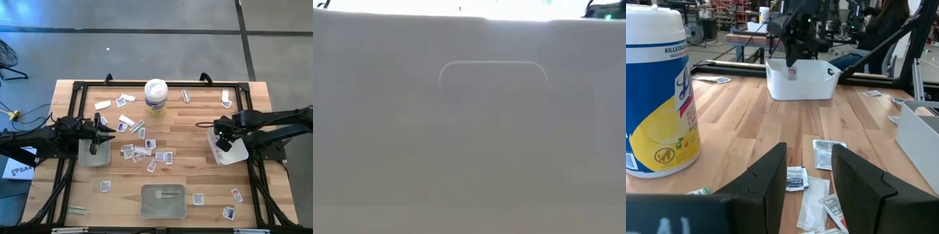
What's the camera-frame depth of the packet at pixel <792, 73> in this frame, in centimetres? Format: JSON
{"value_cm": 64.3}
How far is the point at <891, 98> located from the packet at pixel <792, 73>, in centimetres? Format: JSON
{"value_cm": 31.7}
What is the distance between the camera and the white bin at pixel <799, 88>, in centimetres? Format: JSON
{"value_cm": 56.5}
